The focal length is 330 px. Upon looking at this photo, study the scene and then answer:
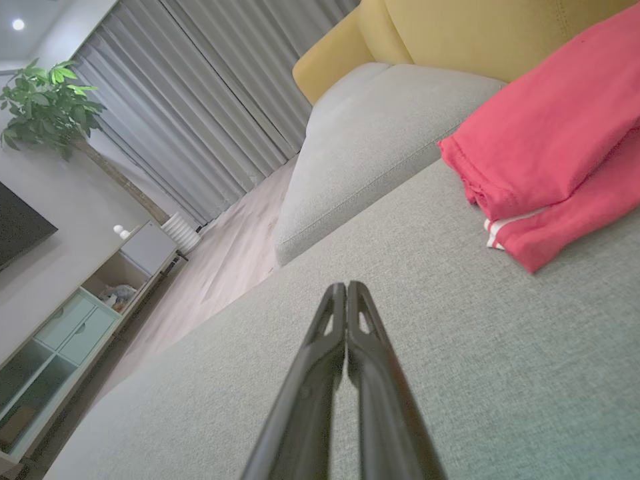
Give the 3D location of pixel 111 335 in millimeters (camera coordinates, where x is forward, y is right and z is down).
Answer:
(2135, -1334, 611)

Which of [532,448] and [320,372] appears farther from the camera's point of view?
[532,448]

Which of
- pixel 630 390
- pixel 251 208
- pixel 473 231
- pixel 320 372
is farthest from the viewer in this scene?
pixel 251 208

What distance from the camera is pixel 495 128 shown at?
246mm

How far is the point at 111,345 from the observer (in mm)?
2559

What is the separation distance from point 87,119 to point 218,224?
1.390 metres

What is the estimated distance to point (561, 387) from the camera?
0.127 m

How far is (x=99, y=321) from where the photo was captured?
2.133 m

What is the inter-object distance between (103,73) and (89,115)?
817 millimetres

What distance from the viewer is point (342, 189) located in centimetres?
62.9

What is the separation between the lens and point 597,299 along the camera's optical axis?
14.2cm

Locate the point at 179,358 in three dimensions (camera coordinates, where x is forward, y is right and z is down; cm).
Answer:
(43.1, -18.4, 15.5)

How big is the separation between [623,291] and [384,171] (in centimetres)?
47.4

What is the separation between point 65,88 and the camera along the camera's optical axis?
288.3 cm

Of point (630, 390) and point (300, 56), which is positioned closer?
point (630, 390)

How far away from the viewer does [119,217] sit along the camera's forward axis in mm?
3207

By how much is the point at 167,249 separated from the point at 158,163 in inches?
52.32

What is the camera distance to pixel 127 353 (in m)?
2.138

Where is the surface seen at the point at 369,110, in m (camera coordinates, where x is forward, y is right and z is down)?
(0.906, 0.133, -0.348)

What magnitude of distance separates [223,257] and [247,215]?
65.8 cm

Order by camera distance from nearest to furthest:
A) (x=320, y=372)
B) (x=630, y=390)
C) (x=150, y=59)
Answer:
(x=320, y=372), (x=630, y=390), (x=150, y=59)

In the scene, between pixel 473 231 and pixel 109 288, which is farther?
pixel 109 288
